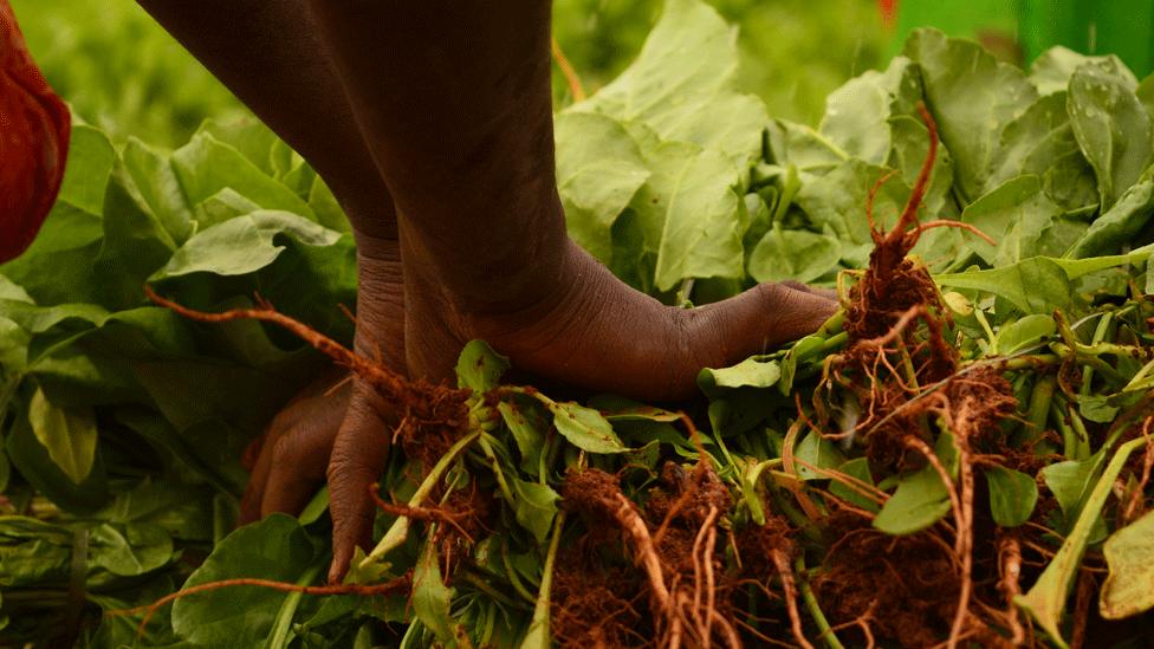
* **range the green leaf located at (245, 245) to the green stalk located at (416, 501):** 8 inches
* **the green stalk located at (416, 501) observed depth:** 23 inches
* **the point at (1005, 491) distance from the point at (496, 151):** 8 inches
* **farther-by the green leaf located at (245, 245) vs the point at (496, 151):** 9 inches
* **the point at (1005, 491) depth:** 21 inches
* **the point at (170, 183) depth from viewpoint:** 32 inches
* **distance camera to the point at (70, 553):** 31 inches
